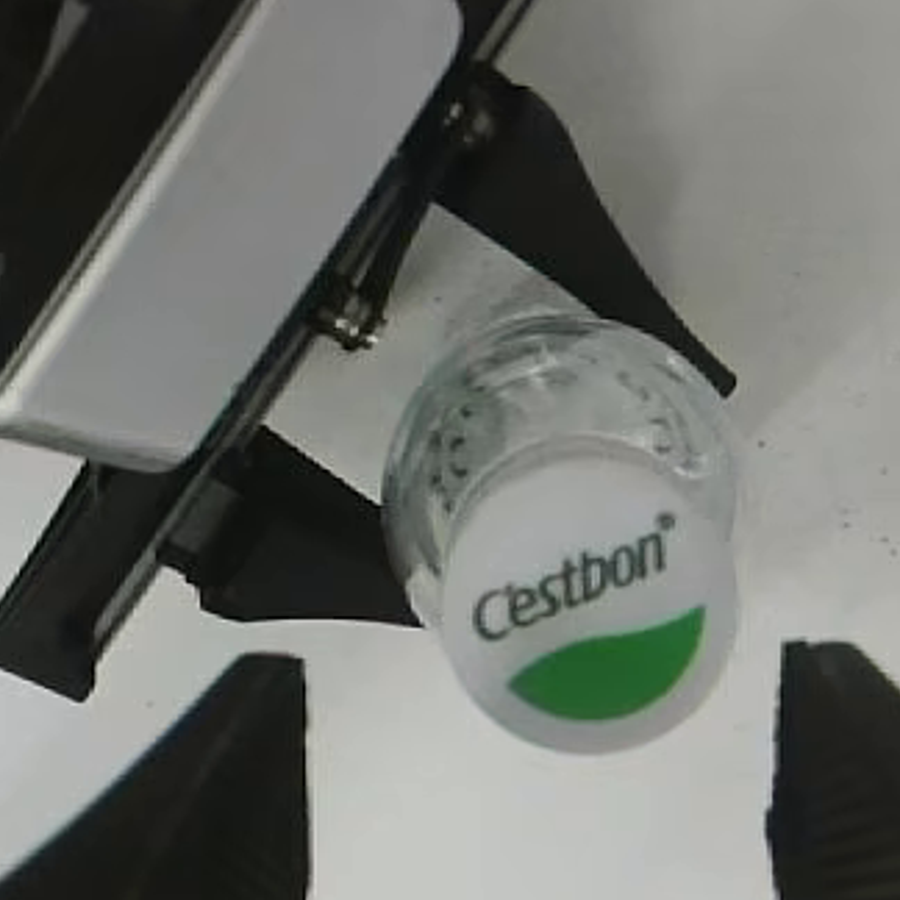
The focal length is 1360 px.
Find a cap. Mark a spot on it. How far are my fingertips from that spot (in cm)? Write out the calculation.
Where the fingertips would meet: pixel (548, 755), depth ≈ 12.1 cm
Cap: pixel (590, 623), depth ≈ 13.7 cm
Ahead = object depth - fingertip depth = 13.7 - 12.1 = 1.6 cm
Right of the fingertips ≈ 0.4 cm
Down from the fingertips ≈ -1.0 cm
Straight-line distance = sqrt(ahead^2 + right^2 + down^2) = sqrt(1.6^2 + 0.4^2 + (-1.0)^2) = 1.9 cm
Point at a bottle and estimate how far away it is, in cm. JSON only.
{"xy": [559, 490], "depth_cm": 13.6}
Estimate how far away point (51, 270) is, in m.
0.14
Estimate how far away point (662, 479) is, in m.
0.14
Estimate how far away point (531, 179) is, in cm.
22.0
